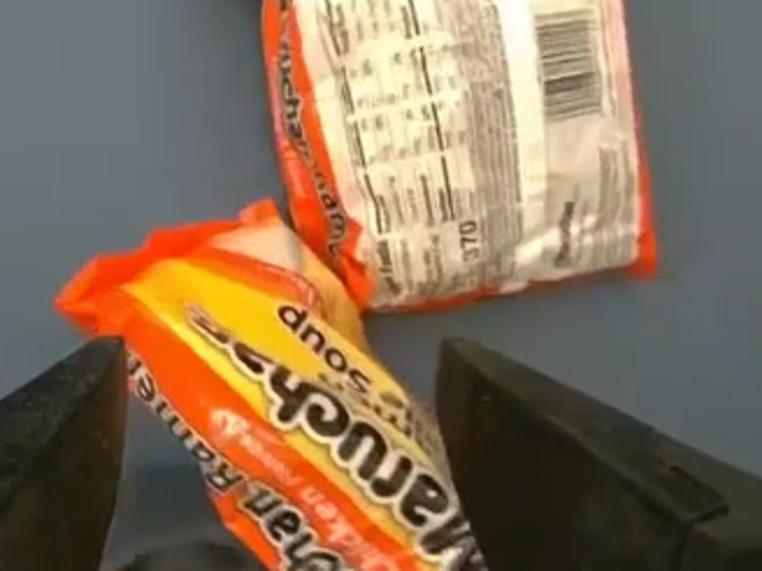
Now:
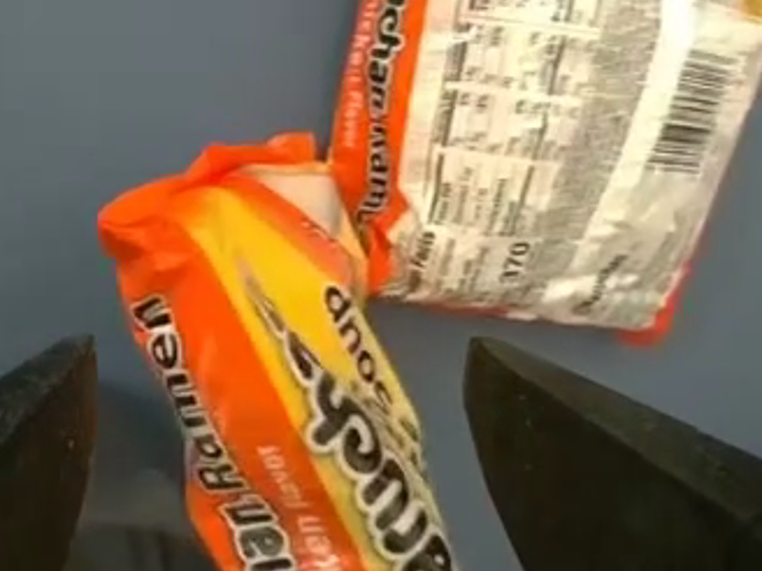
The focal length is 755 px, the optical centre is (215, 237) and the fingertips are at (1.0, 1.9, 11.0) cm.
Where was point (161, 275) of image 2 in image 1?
[118, 329]
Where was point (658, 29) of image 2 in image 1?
[497, 12]
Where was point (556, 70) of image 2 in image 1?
[427, 75]
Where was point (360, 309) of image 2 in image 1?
[322, 319]
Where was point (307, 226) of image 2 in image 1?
[261, 267]
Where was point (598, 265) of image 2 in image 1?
[552, 218]
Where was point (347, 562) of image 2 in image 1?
[355, 519]
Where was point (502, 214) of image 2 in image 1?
[436, 204]
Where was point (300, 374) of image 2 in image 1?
[251, 372]
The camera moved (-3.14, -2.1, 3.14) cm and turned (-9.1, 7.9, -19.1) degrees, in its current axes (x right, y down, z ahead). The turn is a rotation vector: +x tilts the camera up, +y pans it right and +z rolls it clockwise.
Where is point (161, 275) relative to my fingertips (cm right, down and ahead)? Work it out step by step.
In image 1: (118, 329)
Lens distortion: small
Without the rotation = (118, 329) rotated by (9.1, -7.9, 19.1) degrees = (6, 156)
Parallax in x = 6 − 161 = -155 px
Pixels from centre = 6 − 215 = -209 px
Depth = (focal length × move right − pixels from centre × move ahead) / parallax = (755 × (-3.14) − (-209) × 3.14) / (-155) = (-2370.7 − (-656.26)) / (-155) = -1714.44 / (-155) = 11.1 cm
Right of the camera = (x − centre x) × depth / focal length = (161 − 215) × 11.1 / 755 = -0.8 cm
Down from the camera = (y − centre y) × depth / focal length = (275 − 237) × 11.1 / 755 = 0.6 cm
From the fingertips = (right, down, depth) − fingertips = (-0.8, 0.6, 11.1) − (1.0, 1.9, 11.0) = (-1.8, -1.3, 0.1) cm
Would closing now pinch that exact spot? maybe
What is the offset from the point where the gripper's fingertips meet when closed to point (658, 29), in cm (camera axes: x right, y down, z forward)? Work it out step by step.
In image 1: (497, 12)
Lens distortion: small
Without the rotation = (497, 12) rotated by (9.1, -7.9, 19.1) degrees = (473, -19)
Parallax in x = 473 − 658 = -185 px
Pixels from centre = 473 − 215 = 258 px
Depth = (focal length × move right − pixels from centre × move ahead) / parallax = (755 × (-3.14) − 258 × 3.14) / (-185) = (-2370.7 − 810.12) / (-185) = -3180.82 / (-185) = 17.2 cm
Right of the camera = (x − centre x) × depth / focal length = (658 − 215) × 17.2 / 755 = 10.1 cm
Down from the camera = (y − centre y) × depth / focal length = (29 − 237) × 17.2 / 755 = -4.7 cm
From the fingertips = (right, down, depth) − fingertips = (10.1, -4.7, 17.2) − (1.0, 1.9, 11.0) = (9.1, -6.6, 6.2) cm
Would closing now pinch that exact spot? no
